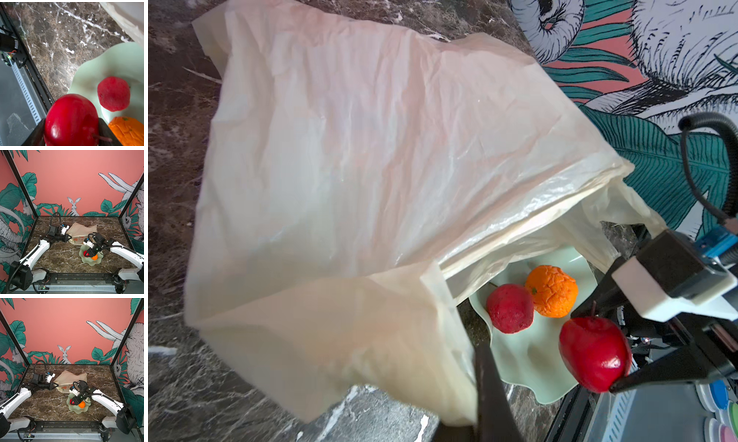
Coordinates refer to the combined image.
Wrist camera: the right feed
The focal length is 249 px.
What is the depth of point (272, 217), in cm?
14.3
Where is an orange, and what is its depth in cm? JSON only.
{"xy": [551, 290], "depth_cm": 32.6}
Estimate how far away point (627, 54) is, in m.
0.573
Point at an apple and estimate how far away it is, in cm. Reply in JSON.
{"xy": [593, 354], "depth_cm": 18.4}
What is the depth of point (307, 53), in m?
0.172
